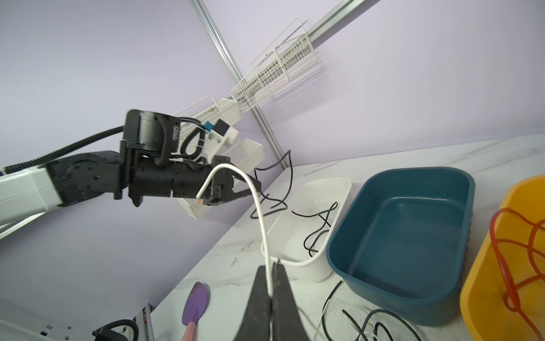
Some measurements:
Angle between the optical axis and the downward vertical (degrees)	72
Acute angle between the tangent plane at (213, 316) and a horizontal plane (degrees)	0
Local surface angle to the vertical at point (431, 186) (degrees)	13
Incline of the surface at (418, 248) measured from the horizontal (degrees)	2
